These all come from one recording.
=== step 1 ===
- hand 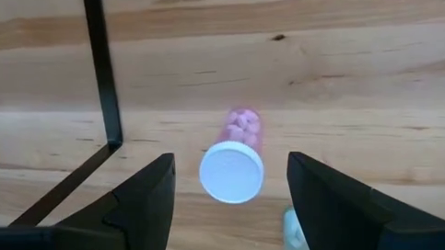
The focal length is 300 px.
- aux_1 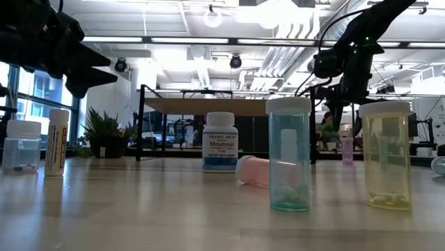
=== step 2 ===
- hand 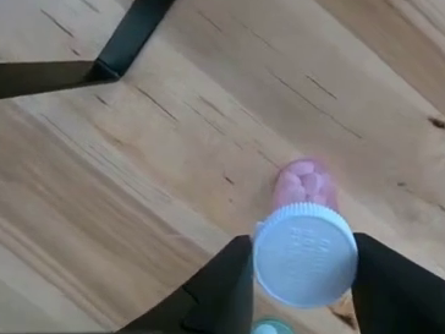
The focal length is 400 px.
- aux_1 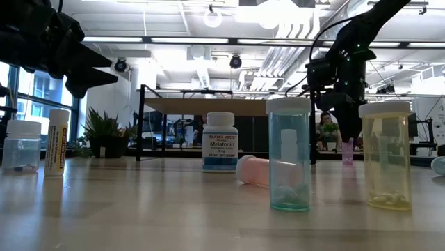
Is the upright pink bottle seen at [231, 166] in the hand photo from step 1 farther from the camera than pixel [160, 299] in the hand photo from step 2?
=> No
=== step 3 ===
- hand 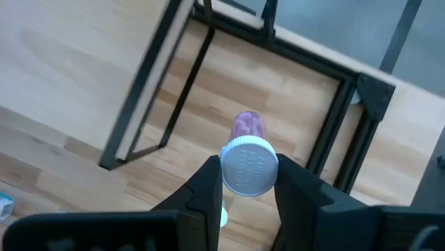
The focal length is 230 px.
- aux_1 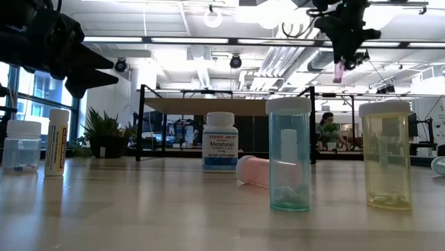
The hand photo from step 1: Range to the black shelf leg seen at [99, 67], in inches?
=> Around 7.2 inches
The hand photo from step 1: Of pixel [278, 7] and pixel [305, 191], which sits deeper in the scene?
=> Pixel [278, 7]
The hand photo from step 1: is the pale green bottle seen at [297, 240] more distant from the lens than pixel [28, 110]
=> No
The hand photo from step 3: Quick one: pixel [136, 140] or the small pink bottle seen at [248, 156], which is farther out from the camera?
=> Pixel [136, 140]
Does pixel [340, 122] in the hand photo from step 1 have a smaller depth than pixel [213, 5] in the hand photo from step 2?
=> No
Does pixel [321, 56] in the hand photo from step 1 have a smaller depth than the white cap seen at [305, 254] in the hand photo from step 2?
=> No
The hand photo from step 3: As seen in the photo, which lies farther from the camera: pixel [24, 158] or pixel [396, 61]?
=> Pixel [396, 61]
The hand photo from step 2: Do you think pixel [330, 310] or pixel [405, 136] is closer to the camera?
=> Pixel [405, 136]
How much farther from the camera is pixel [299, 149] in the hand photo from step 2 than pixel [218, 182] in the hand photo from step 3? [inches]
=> 2.8 inches
